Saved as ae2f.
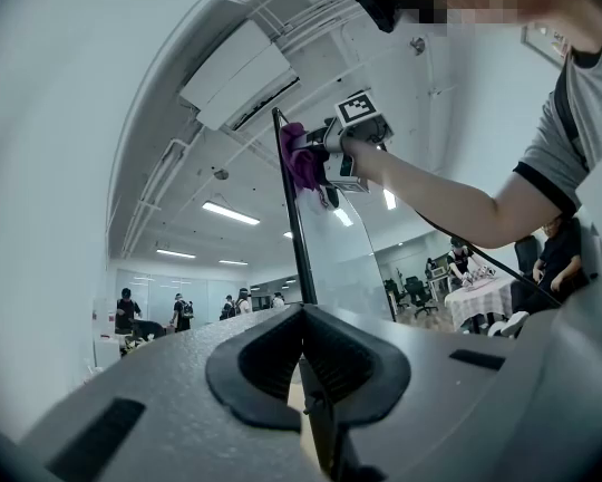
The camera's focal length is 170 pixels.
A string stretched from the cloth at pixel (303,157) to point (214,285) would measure 5.91m.
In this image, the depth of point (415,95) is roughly 1.58m.
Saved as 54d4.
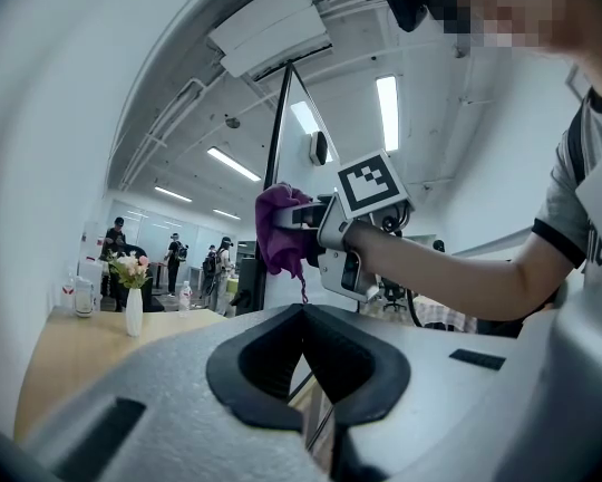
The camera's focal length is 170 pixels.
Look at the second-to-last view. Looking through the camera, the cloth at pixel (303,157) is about 0.30m away.
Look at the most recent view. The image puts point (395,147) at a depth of 2.00m.
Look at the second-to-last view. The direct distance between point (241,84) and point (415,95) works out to 2.29m.
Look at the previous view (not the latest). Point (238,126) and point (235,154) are 0.43m apart.
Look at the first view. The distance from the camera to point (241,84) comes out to 1.02m.
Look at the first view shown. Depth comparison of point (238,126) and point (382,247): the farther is point (382,247).
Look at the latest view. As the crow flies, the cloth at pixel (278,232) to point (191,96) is 2.22m.
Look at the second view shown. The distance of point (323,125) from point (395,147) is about 2.08m.
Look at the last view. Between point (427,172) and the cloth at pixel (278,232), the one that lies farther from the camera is point (427,172).
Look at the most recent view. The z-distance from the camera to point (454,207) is 3.21m.
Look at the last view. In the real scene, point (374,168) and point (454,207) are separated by 4.77m, point to point.
